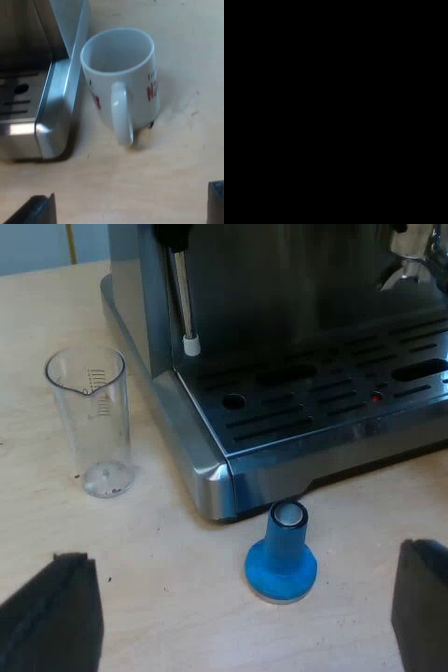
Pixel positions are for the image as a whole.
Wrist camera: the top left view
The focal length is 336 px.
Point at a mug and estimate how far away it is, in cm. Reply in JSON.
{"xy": [121, 81], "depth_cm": 34.5}
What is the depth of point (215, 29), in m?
0.514
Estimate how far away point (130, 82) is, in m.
0.348
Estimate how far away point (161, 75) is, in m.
0.467
